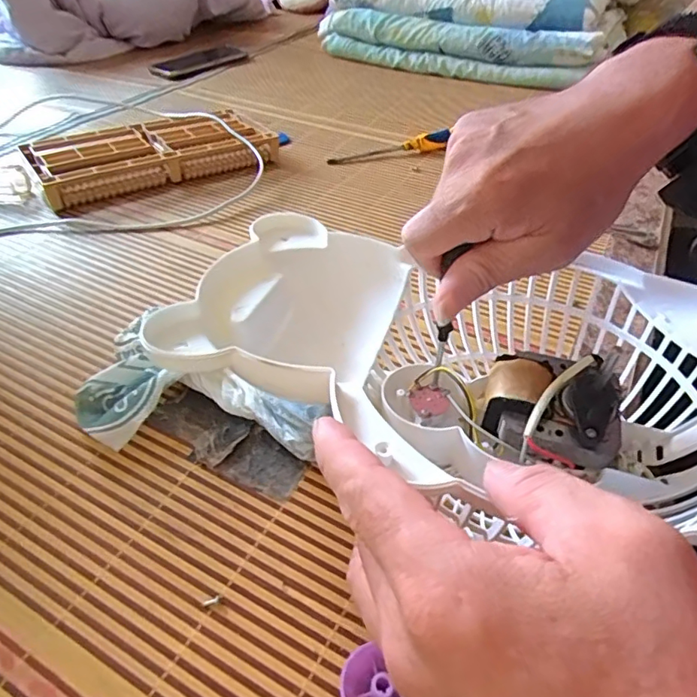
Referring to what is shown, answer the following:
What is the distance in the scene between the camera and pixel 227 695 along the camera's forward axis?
0.236 m

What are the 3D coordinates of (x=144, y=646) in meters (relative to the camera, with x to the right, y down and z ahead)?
(-0.095, 0.139, 0.248)

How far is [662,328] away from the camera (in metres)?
0.335

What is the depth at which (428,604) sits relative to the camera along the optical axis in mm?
138

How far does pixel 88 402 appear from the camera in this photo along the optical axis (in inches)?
13.58

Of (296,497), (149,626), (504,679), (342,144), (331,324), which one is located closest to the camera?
(504,679)

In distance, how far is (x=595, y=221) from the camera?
26.8cm

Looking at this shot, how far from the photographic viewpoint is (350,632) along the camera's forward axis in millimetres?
256

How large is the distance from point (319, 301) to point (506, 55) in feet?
2.391

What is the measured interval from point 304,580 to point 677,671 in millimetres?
183

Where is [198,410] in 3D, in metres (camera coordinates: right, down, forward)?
(-0.099, 0.040, 0.347)

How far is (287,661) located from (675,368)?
0.273 meters

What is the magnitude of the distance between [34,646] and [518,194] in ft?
1.019

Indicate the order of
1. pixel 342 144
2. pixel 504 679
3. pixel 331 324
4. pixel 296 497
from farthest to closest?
pixel 342 144 > pixel 331 324 > pixel 296 497 > pixel 504 679

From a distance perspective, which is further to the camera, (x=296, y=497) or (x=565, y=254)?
(x=296, y=497)

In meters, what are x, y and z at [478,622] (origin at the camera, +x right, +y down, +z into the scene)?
(0.032, 0.068, 0.134)

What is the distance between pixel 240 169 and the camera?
623 millimetres

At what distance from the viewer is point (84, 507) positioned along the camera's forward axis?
29.9 centimetres

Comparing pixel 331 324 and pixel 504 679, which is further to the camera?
pixel 331 324

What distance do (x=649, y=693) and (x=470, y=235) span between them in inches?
7.96

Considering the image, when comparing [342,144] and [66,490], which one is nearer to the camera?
[66,490]

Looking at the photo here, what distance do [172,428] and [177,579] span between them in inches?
3.81

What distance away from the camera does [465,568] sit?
0.467 feet
